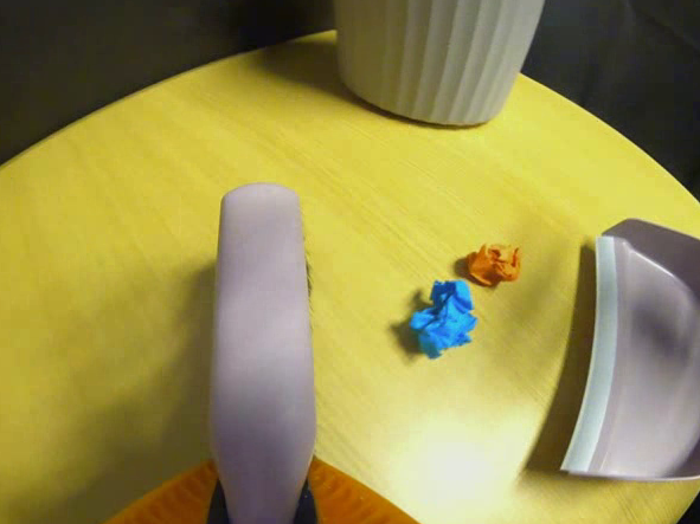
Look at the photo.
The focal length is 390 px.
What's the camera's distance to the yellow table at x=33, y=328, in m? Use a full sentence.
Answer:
The depth of the yellow table at x=33, y=328 is 0.186 m.
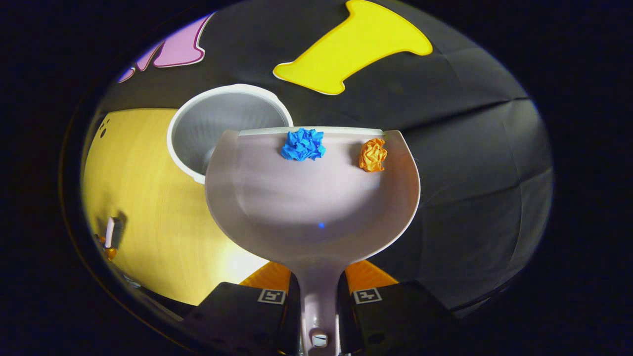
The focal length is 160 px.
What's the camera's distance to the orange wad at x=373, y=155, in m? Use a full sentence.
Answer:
The depth of the orange wad at x=373, y=155 is 0.165 m.
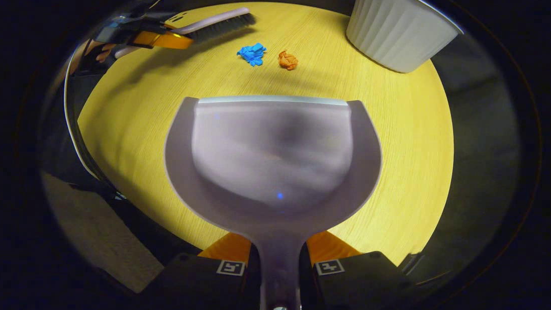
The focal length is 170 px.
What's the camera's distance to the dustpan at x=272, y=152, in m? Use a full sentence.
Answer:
The depth of the dustpan at x=272, y=152 is 0.173 m.
